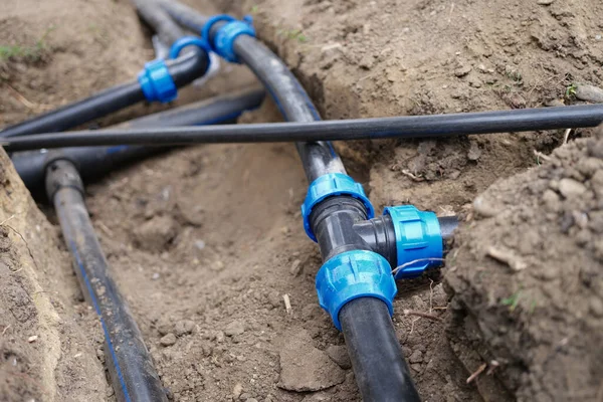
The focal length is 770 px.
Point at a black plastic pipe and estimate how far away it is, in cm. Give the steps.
Pixel: (130, 153)
Opposite edges: (21, 177), (262, 94)
Span in pixels = √((262 − 21)² + (177 − 94)²) = 255 px
True span ≈ 50.0 cm
Depth = focal length × true span / span in pixels = 770 × 50.0 / 255 = 151.0 cm
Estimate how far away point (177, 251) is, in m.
1.385
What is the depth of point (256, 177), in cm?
146.6
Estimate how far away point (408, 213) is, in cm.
107.0
